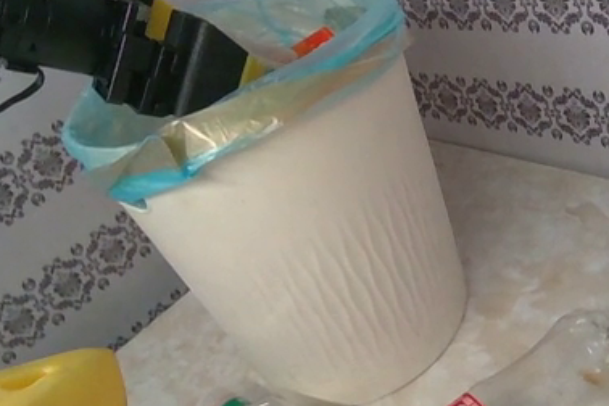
On which side of the gripper does the bin at (316, 231) appear in the picture, right or left?
left
Picture the gripper moving 200 mm forward the way it points: would its fingertips end up past the bin at (316, 231)?
No.
